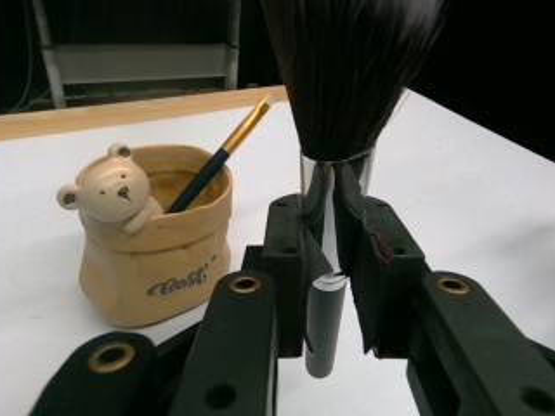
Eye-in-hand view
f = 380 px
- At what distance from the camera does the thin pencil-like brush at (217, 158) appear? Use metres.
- Somewhere near 0.206m.
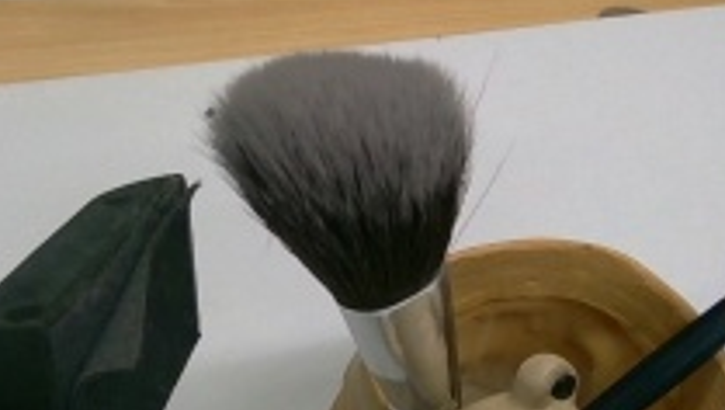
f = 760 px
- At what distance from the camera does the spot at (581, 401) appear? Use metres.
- Somewhere near 0.186m.
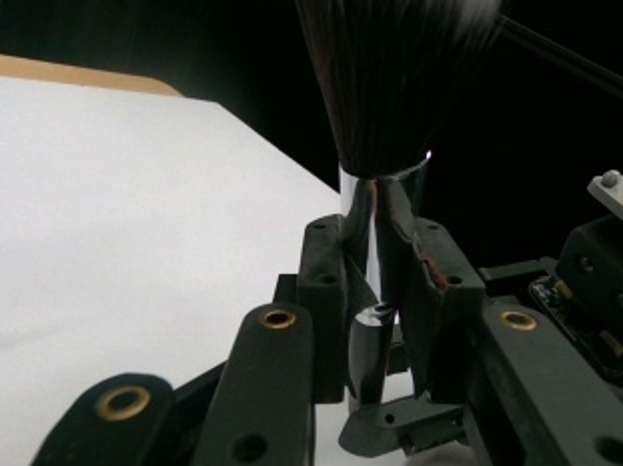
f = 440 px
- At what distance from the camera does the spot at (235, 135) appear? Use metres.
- Somewhere near 0.534m.
